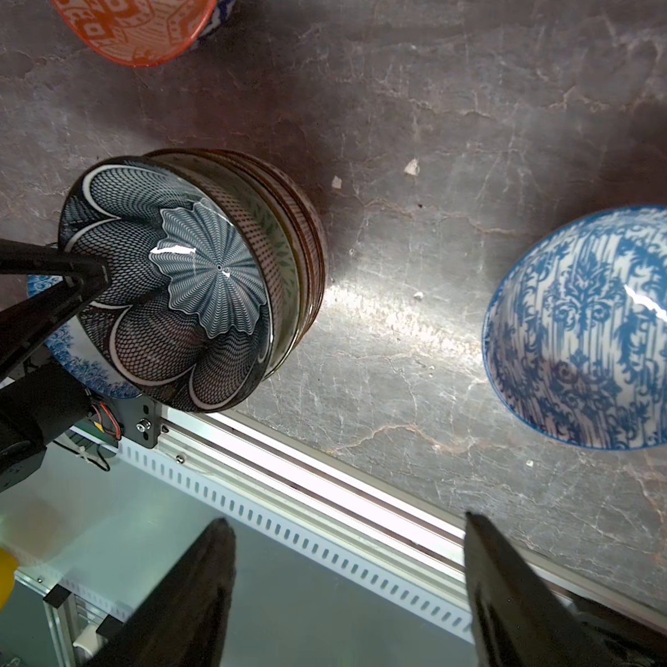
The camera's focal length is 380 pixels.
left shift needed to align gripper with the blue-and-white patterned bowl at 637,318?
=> No.
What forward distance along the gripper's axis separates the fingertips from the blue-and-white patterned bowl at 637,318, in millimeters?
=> Approx. 128 mm.
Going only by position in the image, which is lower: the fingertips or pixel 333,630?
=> Pixel 333,630.
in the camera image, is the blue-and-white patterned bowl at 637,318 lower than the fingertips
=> No.
